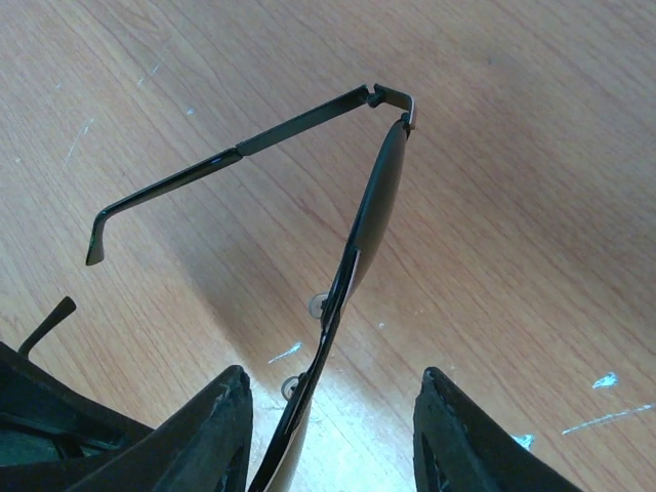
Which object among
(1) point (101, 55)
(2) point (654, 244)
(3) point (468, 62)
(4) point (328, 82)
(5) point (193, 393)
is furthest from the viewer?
(1) point (101, 55)

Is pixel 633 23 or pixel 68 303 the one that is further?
pixel 68 303

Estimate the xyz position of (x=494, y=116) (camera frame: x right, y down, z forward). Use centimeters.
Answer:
(6.3, -4.9, 15.2)

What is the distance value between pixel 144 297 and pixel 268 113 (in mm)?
117

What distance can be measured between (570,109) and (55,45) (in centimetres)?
28.4

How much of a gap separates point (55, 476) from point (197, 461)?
7.0cm

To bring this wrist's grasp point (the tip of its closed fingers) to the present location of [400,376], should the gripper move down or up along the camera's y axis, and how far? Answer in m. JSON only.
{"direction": "down", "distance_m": 0.021}

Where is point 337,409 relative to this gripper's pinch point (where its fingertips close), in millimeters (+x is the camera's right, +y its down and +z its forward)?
(3, 38, 76)

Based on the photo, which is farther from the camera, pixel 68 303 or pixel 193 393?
pixel 68 303

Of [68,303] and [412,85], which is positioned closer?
[412,85]

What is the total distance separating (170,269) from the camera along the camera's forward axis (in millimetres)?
207

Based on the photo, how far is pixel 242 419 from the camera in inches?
3.48

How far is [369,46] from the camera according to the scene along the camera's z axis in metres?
0.170

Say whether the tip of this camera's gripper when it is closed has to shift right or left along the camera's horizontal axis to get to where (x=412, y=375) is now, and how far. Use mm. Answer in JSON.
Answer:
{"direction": "right", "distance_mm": 33}

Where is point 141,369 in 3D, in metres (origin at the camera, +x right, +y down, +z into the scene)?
(-0.099, 0.067, 0.212)

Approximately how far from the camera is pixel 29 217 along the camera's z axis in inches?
9.80

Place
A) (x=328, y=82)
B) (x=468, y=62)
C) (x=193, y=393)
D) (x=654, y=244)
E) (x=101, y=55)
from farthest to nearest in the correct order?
1. (x=101, y=55)
2. (x=193, y=393)
3. (x=328, y=82)
4. (x=468, y=62)
5. (x=654, y=244)

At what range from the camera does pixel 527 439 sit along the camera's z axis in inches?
5.70

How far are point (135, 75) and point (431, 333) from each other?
8.05 inches

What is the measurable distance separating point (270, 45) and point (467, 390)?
0.174 meters

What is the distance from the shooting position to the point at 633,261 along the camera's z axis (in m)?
0.134

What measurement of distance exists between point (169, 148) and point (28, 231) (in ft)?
0.394

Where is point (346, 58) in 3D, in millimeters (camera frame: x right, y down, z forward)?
(8, -81, 174)

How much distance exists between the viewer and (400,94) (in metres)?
0.161

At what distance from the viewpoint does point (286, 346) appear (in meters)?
0.182

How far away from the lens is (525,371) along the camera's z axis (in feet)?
0.478

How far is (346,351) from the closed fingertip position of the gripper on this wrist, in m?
0.077
